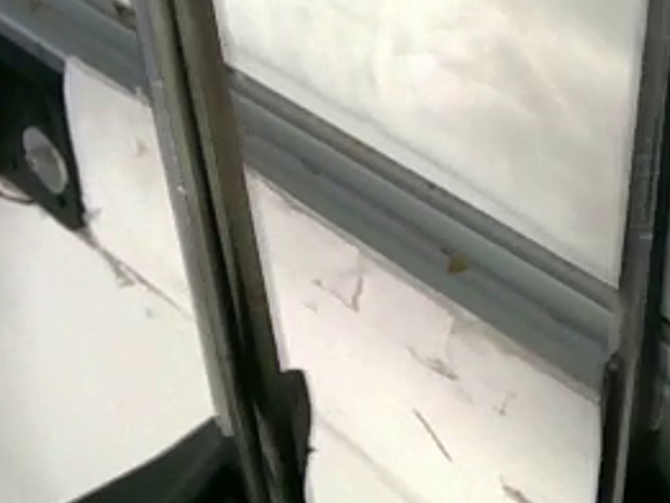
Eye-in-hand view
Q1. Measure the straight-line distance from the surface at (106, 152) to the surface at (532, 293). [centimetres] No need to be exact. Tell me briefly.
A1. About 21 cm.

Q2. Check if the surface at (224, 11) is closer to camera than the surface at (532, 293). (yes/no)
A2. No.

Q3. Is it the surface at (412, 319) or the surface at (106, 152) that's farther from the camera? Answer in a sentence.
A3. The surface at (106, 152) lies farther out.

Q4. Taking depth into account, what's the distance between the surface at (412, 319) and the surface at (93, 57) in centimetres? No need to be exact. Tell me briefly.
A4. About 16 cm apart.

Q5. Which is nearer to us in this shot, the surface at (93, 57) or the surface at (311, 19)? Answer in a sentence.
A5. The surface at (311, 19) is in front.

Q6. What's the distance to the surface at (219, 473) from the camera position in centimetres? No need to be exact. Tell me briefly.
A6. About 11 cm.

Q7. What's the length of the vector from the surface at (311, 19) to the surface at (224, 11) in centimetres? No need to be exact. Tell me briefly.
A7. Somewhere around 4 cm.

